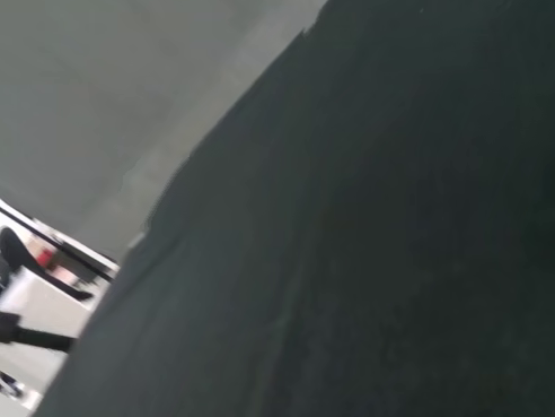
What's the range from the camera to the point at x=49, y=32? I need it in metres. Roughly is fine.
Around 1.72 m.
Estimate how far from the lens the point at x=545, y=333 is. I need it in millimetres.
Around 168 mm.
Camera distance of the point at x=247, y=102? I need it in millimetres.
Around 832 mm.
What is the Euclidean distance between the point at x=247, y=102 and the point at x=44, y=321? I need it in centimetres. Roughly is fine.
Around 197 cm.
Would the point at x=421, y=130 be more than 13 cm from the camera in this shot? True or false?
True.
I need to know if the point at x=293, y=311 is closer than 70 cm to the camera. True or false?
True.
